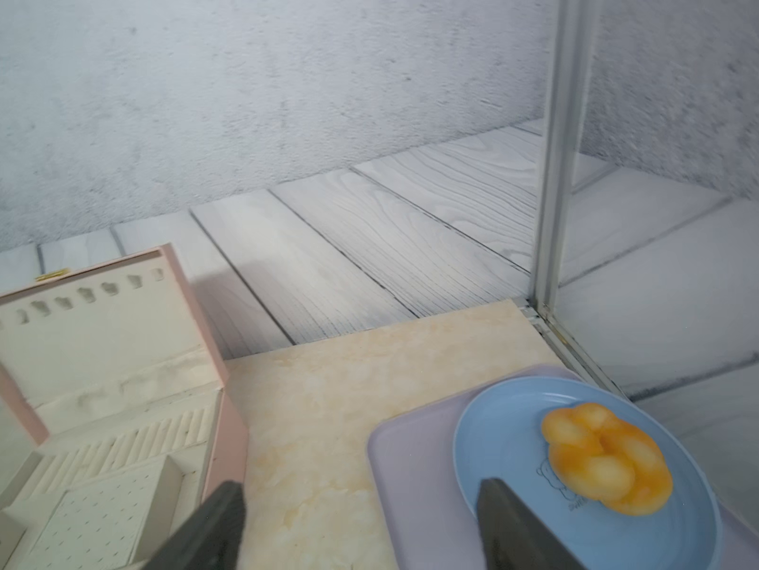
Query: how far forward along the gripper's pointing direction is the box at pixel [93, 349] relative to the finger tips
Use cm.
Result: About 23.8 cm
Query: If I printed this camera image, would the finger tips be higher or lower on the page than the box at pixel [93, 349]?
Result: Lower
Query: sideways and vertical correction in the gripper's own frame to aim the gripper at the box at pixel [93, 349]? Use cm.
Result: Left by 30.7 cm, down by 12.1 cm
